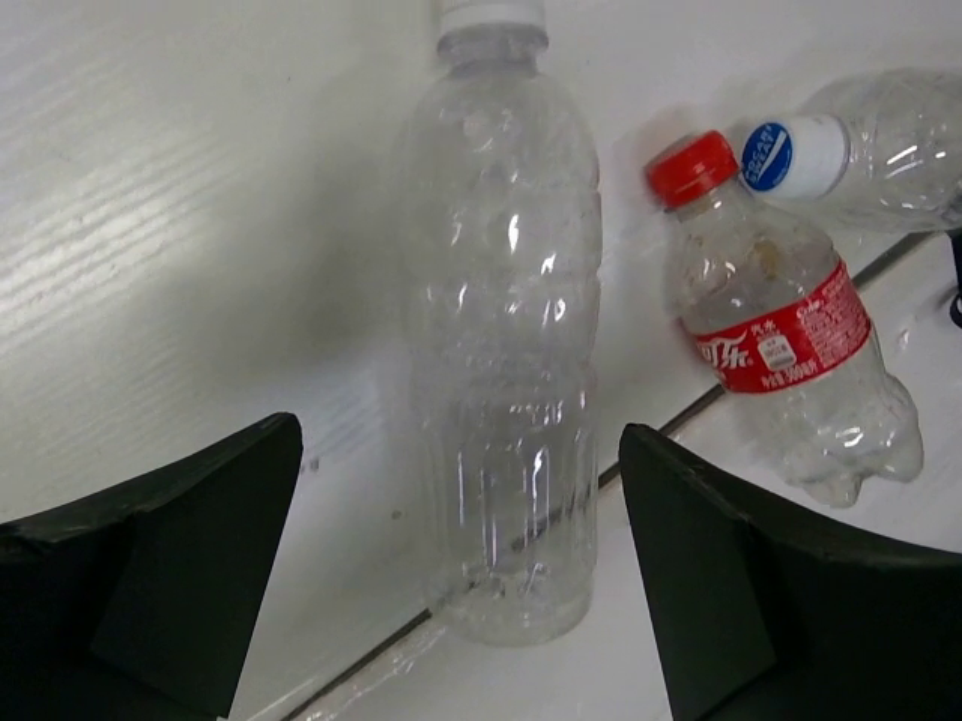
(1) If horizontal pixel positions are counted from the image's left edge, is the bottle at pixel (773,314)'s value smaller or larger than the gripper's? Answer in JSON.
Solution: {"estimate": "larger"}
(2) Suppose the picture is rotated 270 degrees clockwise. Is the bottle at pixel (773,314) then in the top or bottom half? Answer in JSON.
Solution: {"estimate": "top"}
